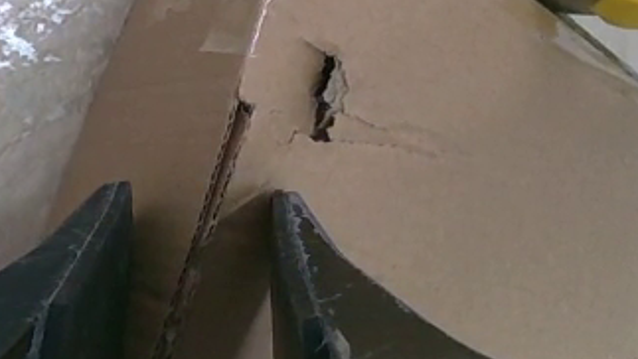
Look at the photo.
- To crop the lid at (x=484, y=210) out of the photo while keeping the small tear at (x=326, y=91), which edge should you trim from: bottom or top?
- bottom
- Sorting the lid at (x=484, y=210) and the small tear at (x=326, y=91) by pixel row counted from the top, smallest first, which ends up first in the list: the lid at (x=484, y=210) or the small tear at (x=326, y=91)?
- the small tear
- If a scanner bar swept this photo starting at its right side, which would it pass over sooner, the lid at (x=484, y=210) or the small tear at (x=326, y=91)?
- the lid
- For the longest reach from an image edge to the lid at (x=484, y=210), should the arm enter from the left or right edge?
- left
